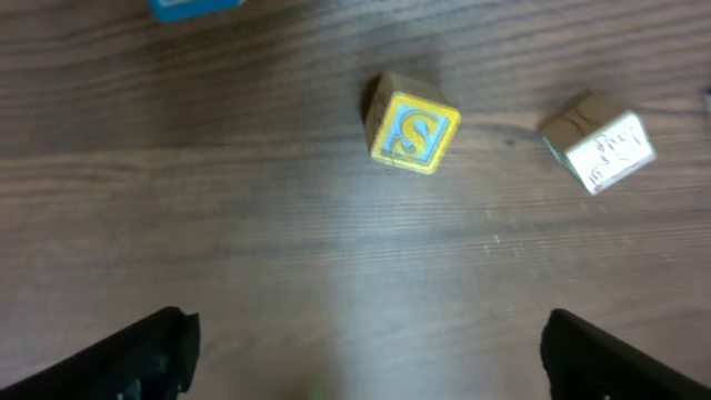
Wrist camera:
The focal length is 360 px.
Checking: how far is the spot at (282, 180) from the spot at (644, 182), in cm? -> 20.8 centimeters
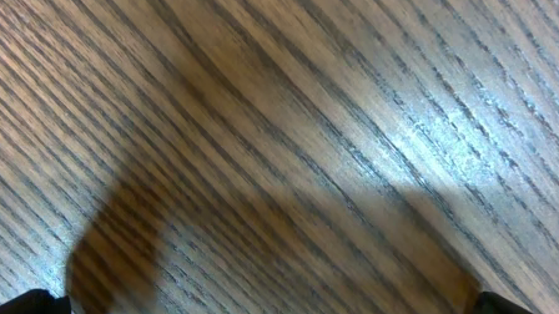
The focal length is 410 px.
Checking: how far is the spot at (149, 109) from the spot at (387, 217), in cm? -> 5.8 centimeters
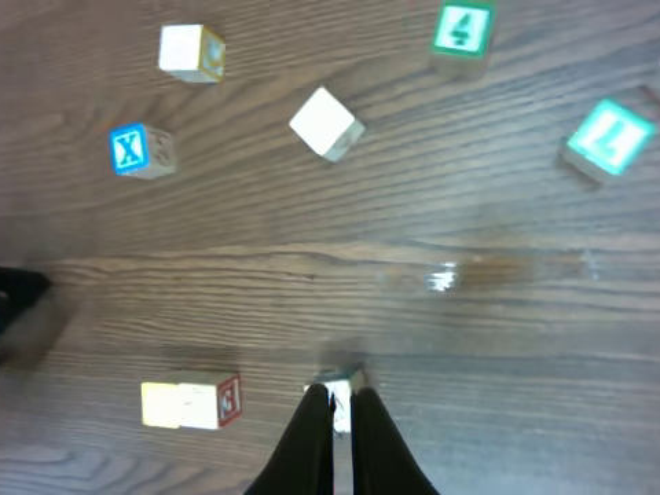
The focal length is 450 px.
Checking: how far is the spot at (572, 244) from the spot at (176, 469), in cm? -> 32.6 centimeters
